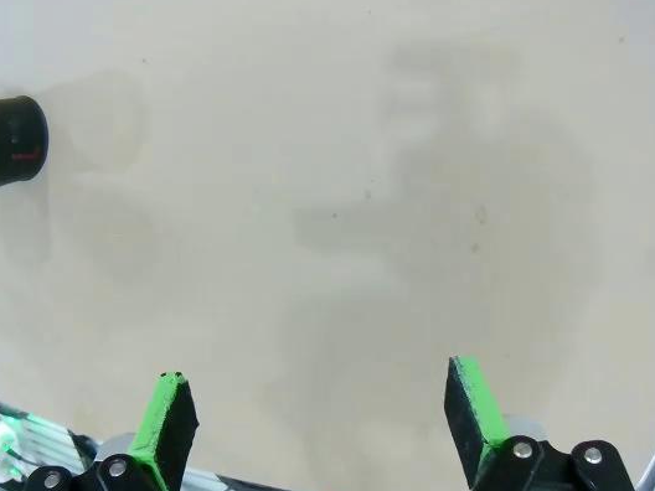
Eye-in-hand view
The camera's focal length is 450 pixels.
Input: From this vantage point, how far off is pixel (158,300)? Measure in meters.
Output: 0.357 m from the camera.
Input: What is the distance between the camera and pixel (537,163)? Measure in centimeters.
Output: Somewhere near 27.5 cm.
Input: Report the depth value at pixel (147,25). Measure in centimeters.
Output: Its depth is about 29.1 cm.
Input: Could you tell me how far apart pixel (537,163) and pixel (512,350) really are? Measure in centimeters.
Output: 14.0 cm
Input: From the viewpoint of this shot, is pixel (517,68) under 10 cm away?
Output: No.
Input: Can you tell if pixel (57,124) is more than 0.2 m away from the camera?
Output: Yes.
